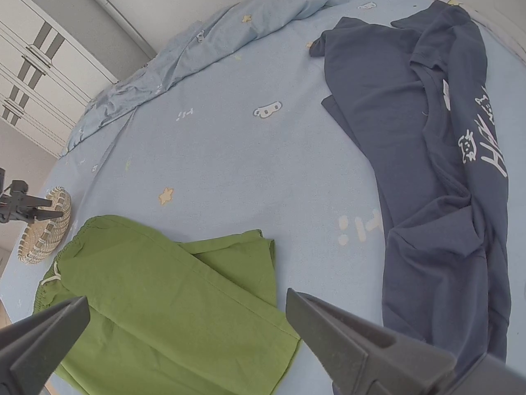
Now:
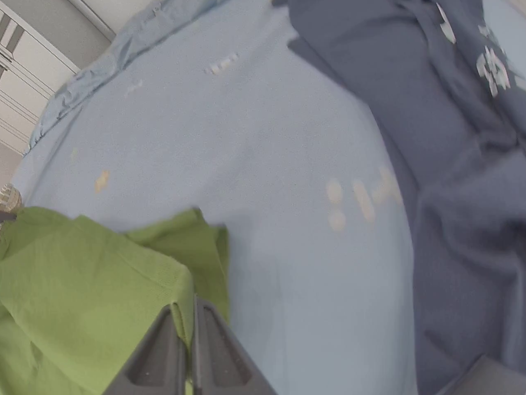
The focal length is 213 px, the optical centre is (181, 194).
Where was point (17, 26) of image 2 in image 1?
[58, 34]
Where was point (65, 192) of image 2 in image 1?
[125, 201]
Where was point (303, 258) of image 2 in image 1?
[322, 262]
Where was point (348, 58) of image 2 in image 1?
[365, 124]
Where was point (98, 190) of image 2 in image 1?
[163, 205]
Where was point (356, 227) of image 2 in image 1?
[354, 246]
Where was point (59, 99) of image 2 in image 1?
[101, 109]
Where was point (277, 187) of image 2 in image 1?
[308, 217]
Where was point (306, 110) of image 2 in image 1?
[330, 164]
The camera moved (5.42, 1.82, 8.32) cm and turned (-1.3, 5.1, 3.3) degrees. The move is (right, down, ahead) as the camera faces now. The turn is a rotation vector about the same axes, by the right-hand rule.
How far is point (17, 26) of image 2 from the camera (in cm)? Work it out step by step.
In image 1: (58, 34)
Lens distortion: too large to triangulate
Estimated depth ≈ 87.5 cm
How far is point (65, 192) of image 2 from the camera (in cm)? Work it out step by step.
In image 1: (125, 201)
Lens distortion: too large to triangulate
Estimated depth ≈ 37.7 cm
